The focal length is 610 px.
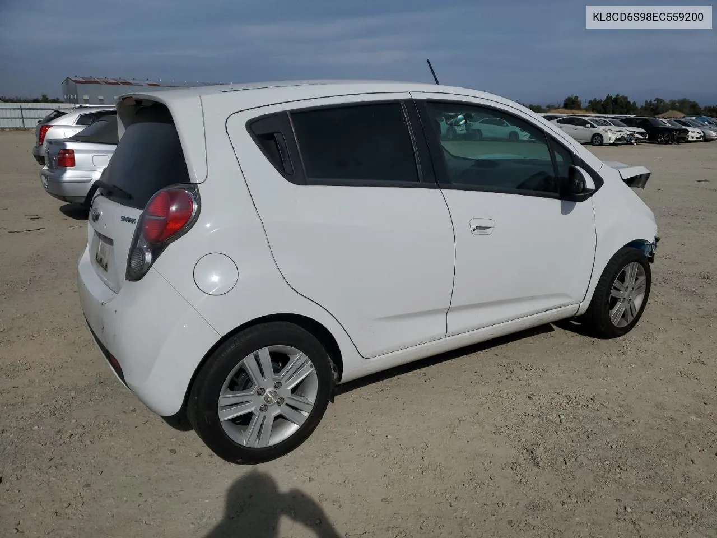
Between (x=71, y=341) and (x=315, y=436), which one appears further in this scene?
(x=71, y=341)

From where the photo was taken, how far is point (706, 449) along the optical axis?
3201mm

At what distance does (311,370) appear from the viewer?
308 centimetres

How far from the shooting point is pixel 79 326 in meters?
4.80

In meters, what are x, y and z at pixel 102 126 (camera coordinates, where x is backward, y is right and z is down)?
(-9.06, -3.83, -2.12)

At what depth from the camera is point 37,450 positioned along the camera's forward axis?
317 cm

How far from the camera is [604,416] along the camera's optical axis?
11.6ft

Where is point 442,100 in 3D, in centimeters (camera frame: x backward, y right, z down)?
(-357, 50, -99)

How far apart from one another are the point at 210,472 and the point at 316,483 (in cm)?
55

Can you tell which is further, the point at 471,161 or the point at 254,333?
the point at 471,161

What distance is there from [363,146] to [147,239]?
3.99ft

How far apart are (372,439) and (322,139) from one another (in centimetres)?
163

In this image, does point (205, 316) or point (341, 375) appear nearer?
point (205, 316)

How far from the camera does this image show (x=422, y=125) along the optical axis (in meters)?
3.45

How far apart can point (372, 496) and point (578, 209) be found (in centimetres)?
234

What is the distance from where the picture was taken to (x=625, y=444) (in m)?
3.25

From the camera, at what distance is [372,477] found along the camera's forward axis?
9.78 ft

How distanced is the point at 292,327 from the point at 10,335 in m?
2.87

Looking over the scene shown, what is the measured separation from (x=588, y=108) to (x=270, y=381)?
67745 millimetres

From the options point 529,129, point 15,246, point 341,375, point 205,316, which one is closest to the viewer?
point 205,316

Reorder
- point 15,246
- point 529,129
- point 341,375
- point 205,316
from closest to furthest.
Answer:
point 205,316
point 341,375
point 529,129
point 15,246

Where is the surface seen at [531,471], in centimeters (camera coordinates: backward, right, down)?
(-302, 86, 101)

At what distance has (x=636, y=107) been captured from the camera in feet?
209
